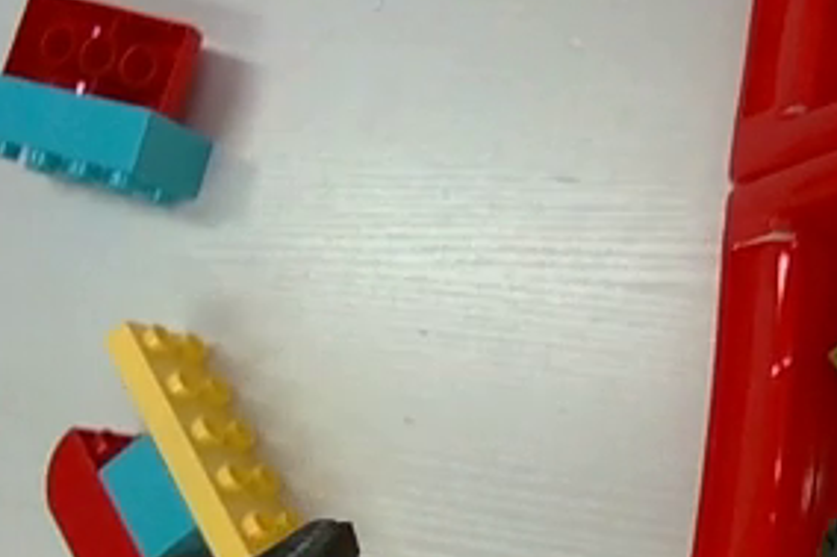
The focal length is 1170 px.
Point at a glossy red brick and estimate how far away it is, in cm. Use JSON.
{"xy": [83, 48], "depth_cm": 35.6}
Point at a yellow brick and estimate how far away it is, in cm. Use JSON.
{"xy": [228, 484], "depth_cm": 31.8}
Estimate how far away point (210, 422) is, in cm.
32.6
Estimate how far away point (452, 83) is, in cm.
34.2
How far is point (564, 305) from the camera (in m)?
0.324
